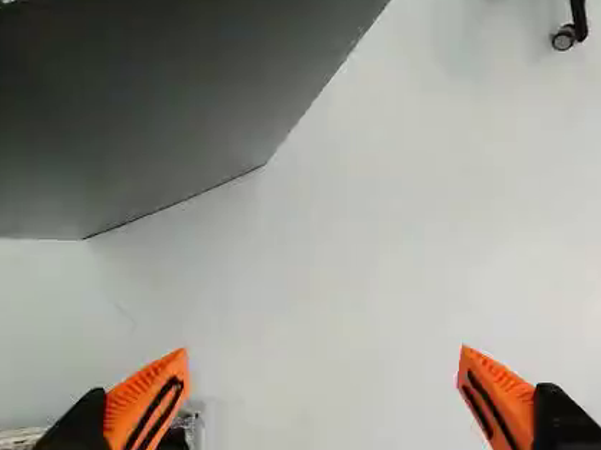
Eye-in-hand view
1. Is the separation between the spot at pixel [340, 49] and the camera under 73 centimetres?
yes
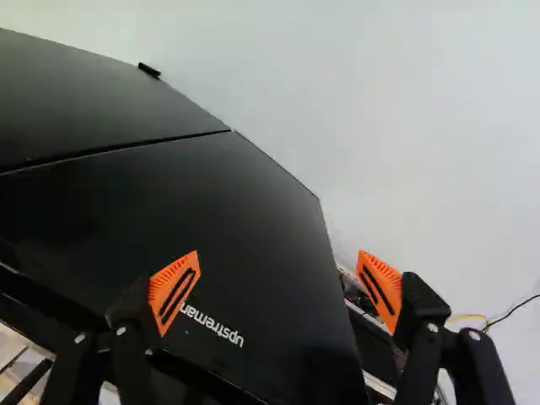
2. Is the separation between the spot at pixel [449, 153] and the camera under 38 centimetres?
no
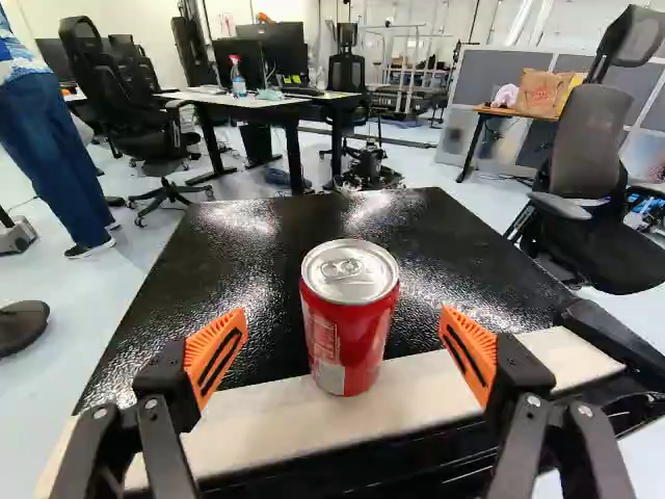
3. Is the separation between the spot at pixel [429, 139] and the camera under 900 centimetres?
yes
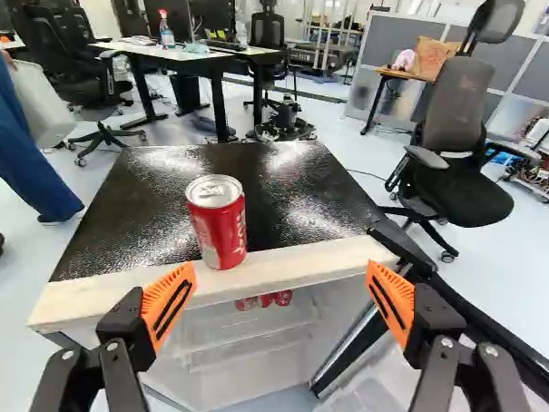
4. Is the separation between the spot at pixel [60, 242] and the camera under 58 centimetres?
no
